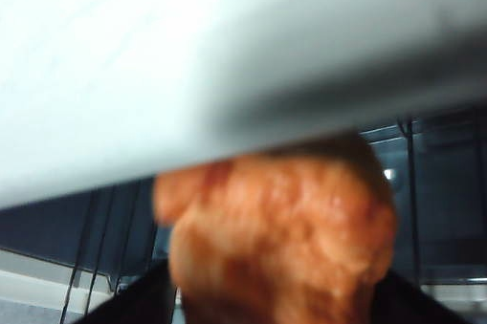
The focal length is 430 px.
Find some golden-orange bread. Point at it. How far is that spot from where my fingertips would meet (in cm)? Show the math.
Where the fingertips would meet: at (269, 272), depth ≈ 12.3 cm
Golden-orange bread: at (282, 237), depth ≈ 8.5 cm
Forward = object depth - fingertip depth = 8.5 - 12.3 = -3.8 cm
Right of the fingertips ≈ 0.2 cm
Down from the fingertips ≈ -1.6 cm
Straight-line distance = √(forward² + right² + down²) = √((-3.8)² + 0.2² + (-1.6)²) = 4.1 cm
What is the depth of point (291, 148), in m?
0.090
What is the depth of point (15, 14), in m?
0.083
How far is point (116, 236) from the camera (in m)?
0.293
